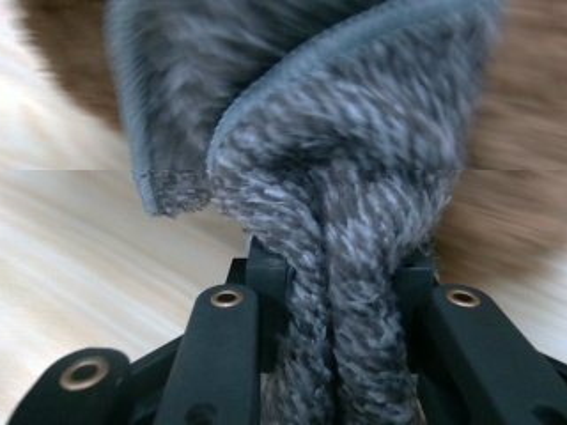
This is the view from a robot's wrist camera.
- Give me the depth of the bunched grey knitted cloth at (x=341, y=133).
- In this image, the depth of the bunched grey knitted cloth at (x=341, y=133) is roughly 6.8 cm.
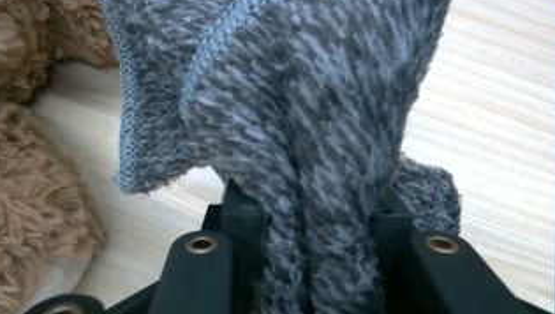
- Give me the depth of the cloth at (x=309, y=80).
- In this image, the depth of the cloth at (x=309, y=80) is roughly 7.3 cm.
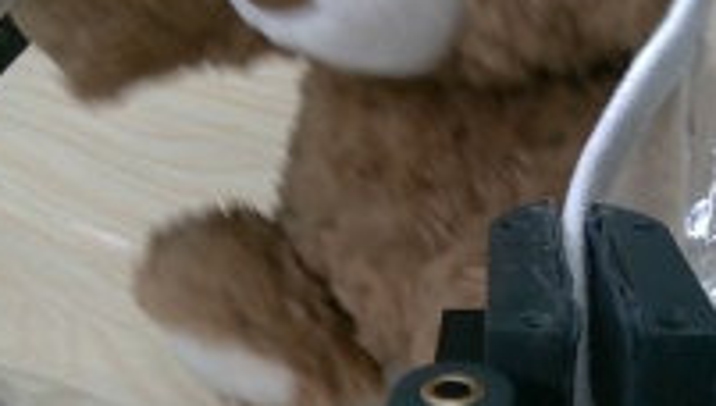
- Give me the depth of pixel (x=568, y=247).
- In this image, the depth of pixel (x=568, y=247) is roughly 11.1 cm.
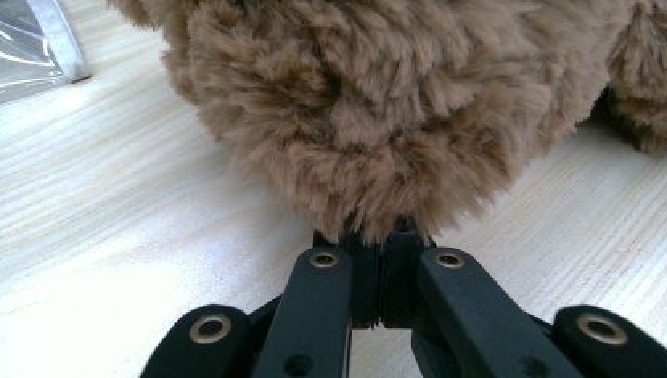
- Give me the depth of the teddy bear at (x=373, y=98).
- In this image, the depth of the teddy bear at (x=373, y=98) is roughly 6.8 cm.
